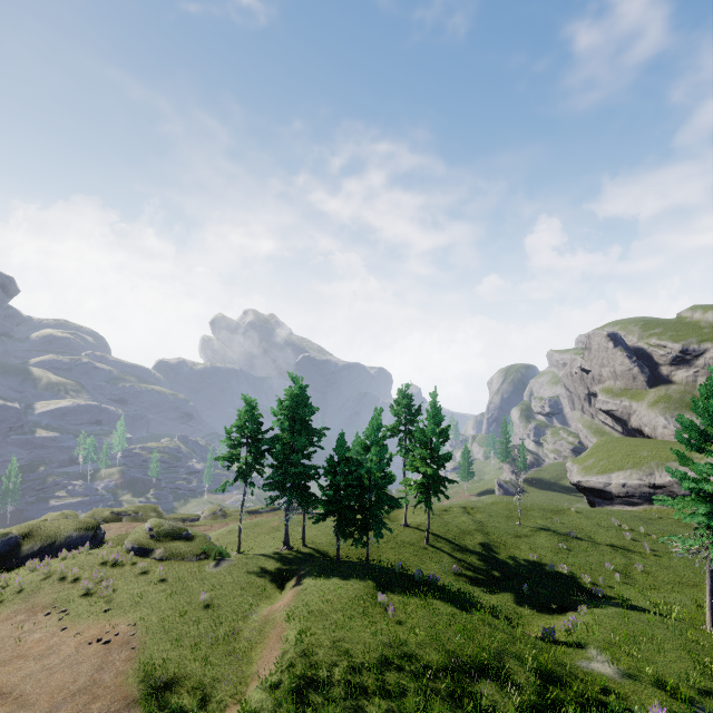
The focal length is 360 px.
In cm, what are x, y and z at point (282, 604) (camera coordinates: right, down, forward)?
(-400, 1340, 1927)

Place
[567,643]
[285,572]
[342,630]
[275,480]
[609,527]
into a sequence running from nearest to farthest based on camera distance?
[342,630] < [567,643] < [285,572] < [275,480] < [609,527]

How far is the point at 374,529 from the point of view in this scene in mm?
23922

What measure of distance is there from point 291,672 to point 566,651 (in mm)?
12407

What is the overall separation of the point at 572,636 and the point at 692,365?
213 ft

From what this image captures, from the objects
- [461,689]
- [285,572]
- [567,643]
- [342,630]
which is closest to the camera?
[461,689]

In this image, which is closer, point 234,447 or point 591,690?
point 591,690

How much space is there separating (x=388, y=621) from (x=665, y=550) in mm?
29834

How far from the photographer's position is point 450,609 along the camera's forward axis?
1841cm

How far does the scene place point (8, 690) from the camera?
15133 mm

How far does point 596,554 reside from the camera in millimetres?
30906

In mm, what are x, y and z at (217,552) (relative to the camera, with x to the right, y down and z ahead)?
(-10140, 14294, 26062)

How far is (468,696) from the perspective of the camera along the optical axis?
43.7 ft

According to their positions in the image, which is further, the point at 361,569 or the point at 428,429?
the point at 428,429

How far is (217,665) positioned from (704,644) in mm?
24184

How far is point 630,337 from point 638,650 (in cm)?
7099

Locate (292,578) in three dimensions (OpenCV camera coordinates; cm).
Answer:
(-414, 1437, 2305)

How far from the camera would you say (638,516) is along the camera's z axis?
40156mm

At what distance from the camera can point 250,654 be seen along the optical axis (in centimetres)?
1714

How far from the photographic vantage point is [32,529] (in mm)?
29016

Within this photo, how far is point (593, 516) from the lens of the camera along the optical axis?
3900 centimetres

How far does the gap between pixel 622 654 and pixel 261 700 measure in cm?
1642

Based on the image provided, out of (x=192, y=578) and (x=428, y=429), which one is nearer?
(x=192, y=578)
